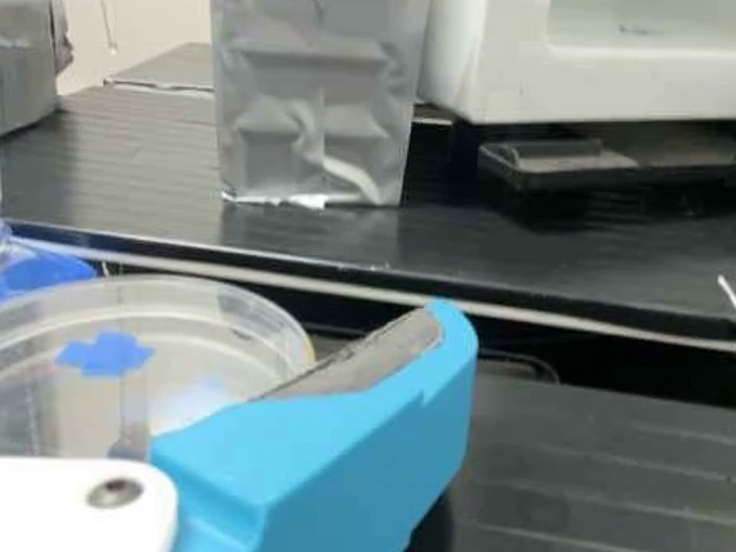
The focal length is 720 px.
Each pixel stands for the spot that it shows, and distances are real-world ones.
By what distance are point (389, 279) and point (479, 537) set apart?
0.142 metres

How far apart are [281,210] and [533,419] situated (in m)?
0.182

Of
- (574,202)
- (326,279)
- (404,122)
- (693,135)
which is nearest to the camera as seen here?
(326,279)

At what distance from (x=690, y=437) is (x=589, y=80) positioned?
0.707ft

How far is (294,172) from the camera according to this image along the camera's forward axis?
342mm

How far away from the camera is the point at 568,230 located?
33.4 centimetres

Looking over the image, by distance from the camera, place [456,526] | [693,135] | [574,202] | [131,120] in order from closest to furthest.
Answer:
1. [456,526]
2. [574,202]
3. [693,135]
4. [131,120]

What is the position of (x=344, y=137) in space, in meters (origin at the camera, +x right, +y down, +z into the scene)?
(-0.011, -0.065, 0.336)

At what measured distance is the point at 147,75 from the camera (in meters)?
0.590

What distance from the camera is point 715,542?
0.160 m

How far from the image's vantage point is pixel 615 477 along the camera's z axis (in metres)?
0.175

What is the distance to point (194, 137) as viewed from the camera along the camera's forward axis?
1.430ft

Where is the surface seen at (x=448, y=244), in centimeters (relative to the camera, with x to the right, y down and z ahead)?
(3.5, -1.4, 31.4)

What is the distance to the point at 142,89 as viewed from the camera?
0.543 metres

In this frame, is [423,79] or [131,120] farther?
[131,120]

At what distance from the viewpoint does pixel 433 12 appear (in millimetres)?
357

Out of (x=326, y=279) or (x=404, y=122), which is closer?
(x=326, y=279)

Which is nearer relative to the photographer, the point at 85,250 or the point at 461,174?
the point at 85,250

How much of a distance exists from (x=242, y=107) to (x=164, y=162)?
8.4 centimetres

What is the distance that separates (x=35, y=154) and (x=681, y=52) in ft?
1.132

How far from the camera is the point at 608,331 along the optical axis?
275 mm

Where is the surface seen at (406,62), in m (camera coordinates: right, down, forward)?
(0.017, -0.096, 0.320)

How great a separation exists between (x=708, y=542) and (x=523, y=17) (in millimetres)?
241
